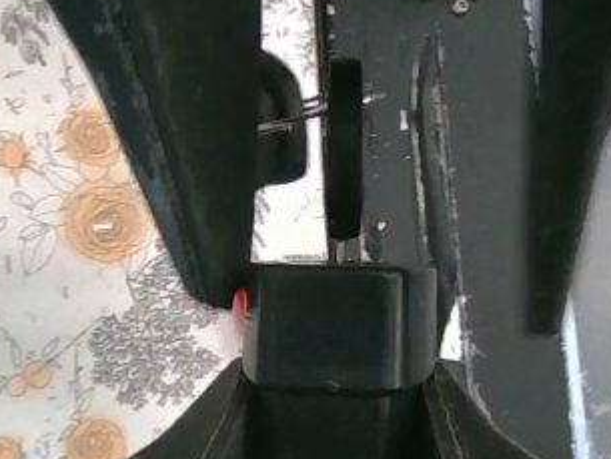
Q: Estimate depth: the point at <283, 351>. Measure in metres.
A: 0.112 m
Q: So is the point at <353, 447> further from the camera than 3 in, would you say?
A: yes
